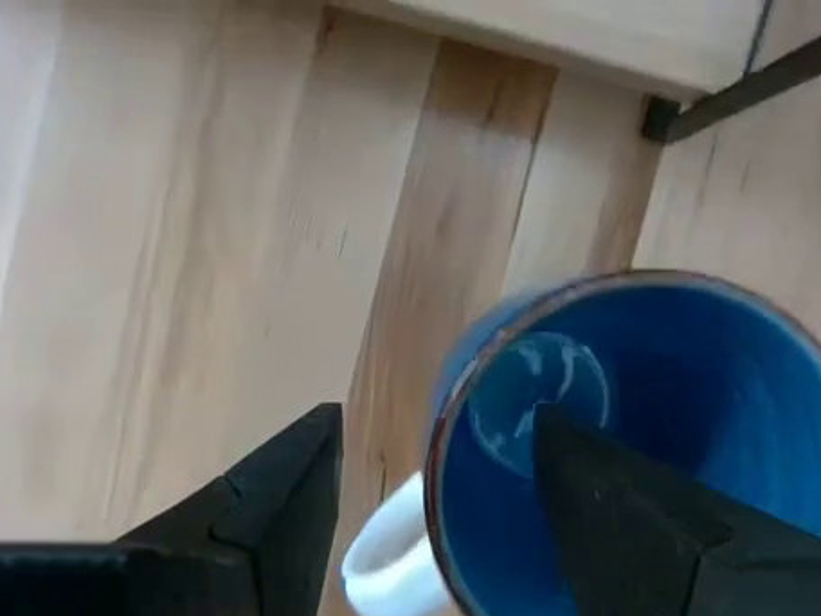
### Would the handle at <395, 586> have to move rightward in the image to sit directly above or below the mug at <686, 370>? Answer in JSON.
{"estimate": "yes"}

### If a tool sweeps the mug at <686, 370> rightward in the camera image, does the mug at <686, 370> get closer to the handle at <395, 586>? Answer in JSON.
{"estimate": "no"}

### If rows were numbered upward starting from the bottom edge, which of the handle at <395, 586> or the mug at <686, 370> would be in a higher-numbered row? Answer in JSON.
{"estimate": "the mug"}

